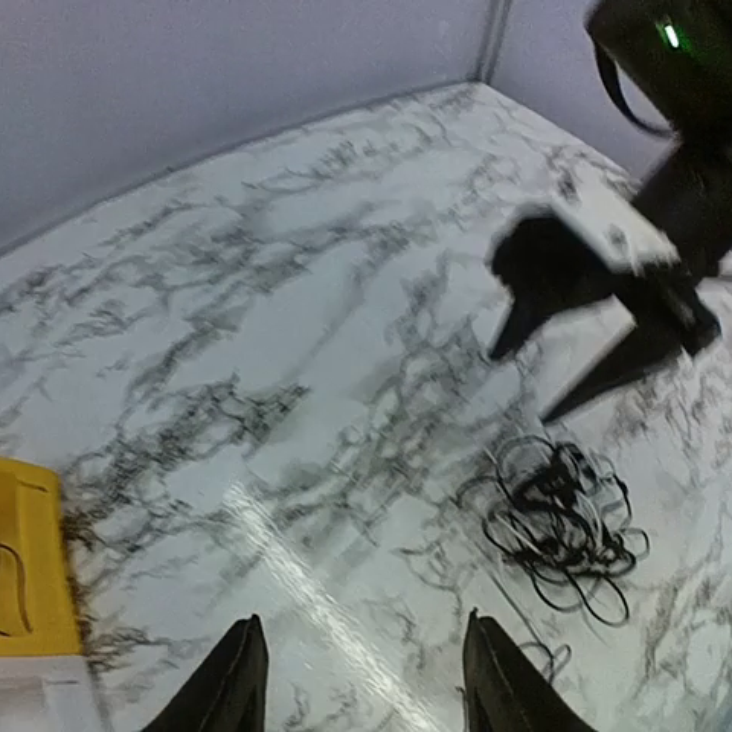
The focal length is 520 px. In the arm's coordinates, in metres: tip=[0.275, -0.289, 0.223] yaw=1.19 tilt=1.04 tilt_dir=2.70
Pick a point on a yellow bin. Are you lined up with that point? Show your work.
Yellow bin: pixel (0, 485)
Where the gripper would land if lowered vertically: (331, 675)
Error right in the picture ≈ -0.211 m
Error up in the picture ≈ 0.088 m
Picture right, in the arm's axes = (cos(yaw), sin(yaw)) = (cos(1.19), sin(1.19)) = (0.372, 0.928)
Picture up, in the arm's axes = (-sin(yaw), cos(yaw)) = (-0.928, 0.372)
Move = error right × picture right + error up × picture up = -0.211 × (0.372, 0.928) + 0.088 × (-0.928, 0.372) = (-0.160, -0.163) m
New position = tip + move = (0.275, -0.289) + (-0.160, -0.163) = (0.115, -0.452) m
Distance to move = √((-0.160)² + (-0.163)²) = 0.228 m
Lined up (within 0.02 m)? 0.228 ≥ 0.02, so no
